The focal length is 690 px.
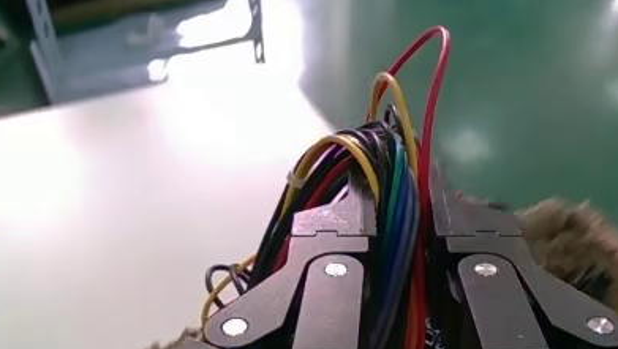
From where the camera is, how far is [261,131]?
0.86 m

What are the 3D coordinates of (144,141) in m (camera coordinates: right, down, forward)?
(-0.200, -0.041, 0.860)

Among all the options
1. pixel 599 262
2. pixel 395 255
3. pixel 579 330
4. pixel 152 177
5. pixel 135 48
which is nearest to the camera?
pixel 579 330

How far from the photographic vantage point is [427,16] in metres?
2.55

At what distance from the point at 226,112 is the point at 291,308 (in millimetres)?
810

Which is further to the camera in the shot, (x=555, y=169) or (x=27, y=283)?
(x=555, y=169)

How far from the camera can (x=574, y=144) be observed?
195.3cm

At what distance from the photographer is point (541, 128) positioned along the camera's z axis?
79.14 inches

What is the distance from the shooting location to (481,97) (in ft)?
7.04

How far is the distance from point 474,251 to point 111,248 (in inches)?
25.57

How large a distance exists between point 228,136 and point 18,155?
0.25m

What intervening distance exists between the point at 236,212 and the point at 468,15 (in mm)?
2051

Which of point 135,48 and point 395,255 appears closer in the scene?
point 395,255

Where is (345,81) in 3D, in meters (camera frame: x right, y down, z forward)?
(0.120, -0.299, 2.207)

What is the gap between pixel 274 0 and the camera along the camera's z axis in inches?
104.67

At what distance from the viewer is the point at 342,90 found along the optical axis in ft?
7.09

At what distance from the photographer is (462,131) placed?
200.8cm

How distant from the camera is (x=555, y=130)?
2009 millimetres

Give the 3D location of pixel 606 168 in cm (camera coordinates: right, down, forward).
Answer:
(82.8, -1.8, 186.5)

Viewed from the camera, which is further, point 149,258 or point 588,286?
point 149,258

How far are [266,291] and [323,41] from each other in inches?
92.49

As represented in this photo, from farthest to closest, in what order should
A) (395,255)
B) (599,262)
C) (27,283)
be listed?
(27,283), (599,262), (395,255)

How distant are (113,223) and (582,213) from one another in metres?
0.53
